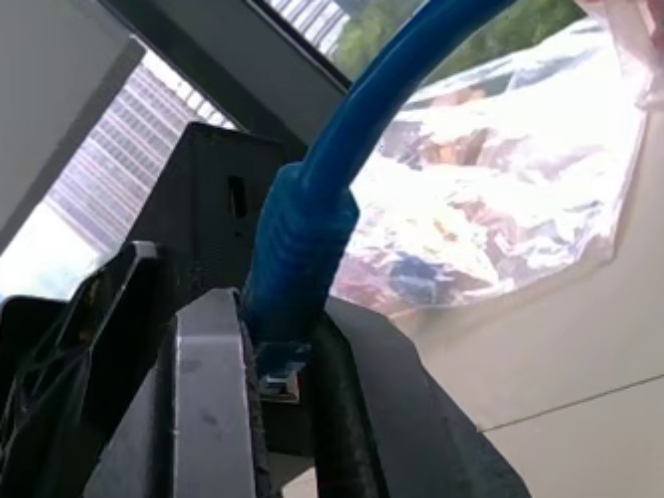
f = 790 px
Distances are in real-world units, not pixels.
How distant is pixel (545, 236) from pixel (401, 417)?
=> 41.5 centimetres
How distant is pixel (278, 347) from pixel (72, 443)?
=> 6.2 centimetres
How distant is pixel (106, 377) from pixel (228, 401)?
=> 6.7 centimetres
Quick one: depth of pixel (401, 417)?
=> 7.2 centimetres
Tell me how far into the scene pixel (330, 134) sits, measured from the camera.
=> 7.6 centimetres
Need depth of pixel (106, 377) from the camera.
=> 13.0 centimetres
